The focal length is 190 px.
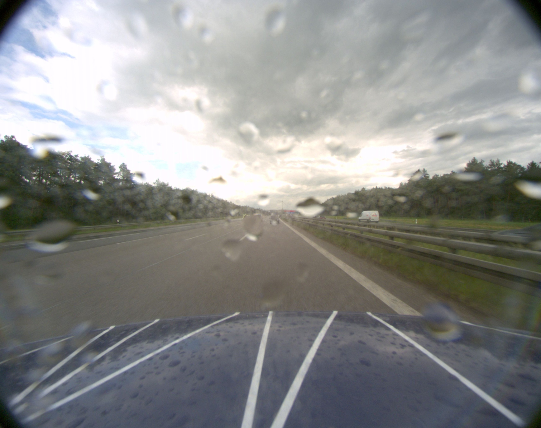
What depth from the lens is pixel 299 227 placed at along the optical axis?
20762mm

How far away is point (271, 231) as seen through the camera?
57.3 ft

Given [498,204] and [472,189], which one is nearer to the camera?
[498,204]

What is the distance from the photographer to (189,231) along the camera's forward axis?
20365mm

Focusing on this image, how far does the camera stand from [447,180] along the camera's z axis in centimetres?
5393

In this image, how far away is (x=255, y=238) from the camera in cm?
1342

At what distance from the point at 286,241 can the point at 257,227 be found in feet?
42.9

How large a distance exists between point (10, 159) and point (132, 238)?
2337 centimetres

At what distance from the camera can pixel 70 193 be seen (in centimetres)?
3222

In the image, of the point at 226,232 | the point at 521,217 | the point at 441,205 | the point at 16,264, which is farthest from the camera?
the point at 441,205

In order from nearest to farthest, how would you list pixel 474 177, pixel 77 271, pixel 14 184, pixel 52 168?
1. pixel 77 271
2. pixel 14 184
3. pixel 52 168
4. pixel 474 177

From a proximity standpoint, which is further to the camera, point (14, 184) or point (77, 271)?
point (14, 184)

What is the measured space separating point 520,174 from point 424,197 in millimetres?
24923

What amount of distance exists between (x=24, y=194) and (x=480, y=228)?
60.3 m

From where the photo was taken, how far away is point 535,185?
3564 centimetres

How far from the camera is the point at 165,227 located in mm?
31124

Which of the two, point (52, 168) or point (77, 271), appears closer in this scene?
point (77, 271)

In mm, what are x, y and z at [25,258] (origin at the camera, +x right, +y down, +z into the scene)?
(-11054, 1893, 8519)

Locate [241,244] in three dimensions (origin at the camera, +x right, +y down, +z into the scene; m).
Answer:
(-1.72, 1.63, 11.00)

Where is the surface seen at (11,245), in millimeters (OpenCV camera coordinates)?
(-18143, 2028, 13250)

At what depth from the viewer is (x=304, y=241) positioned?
37.9 ft

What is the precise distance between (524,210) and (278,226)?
161ft

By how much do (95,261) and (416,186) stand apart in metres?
82.4
